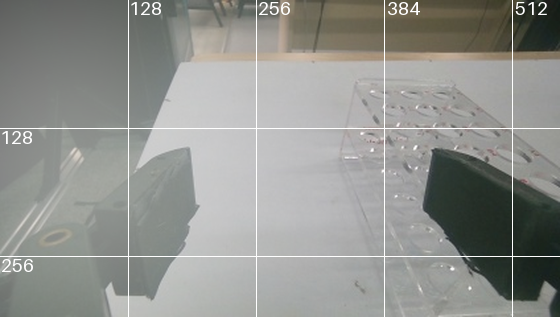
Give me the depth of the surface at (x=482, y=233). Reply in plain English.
Depth: 7.9 cm.
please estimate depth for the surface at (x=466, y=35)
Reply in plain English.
Roughly 153.4 cm from the viewpoint.
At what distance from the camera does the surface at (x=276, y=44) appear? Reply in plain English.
The camera is 271.4 cm from the surface at (x=276, y=44).
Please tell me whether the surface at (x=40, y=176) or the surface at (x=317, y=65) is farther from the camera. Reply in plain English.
It's the surface at (x=40, y=176).
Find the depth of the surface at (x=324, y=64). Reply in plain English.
It's roughly 44.2 cm from the lens.
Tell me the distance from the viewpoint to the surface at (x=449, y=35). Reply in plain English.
153.6 cm from the camera.
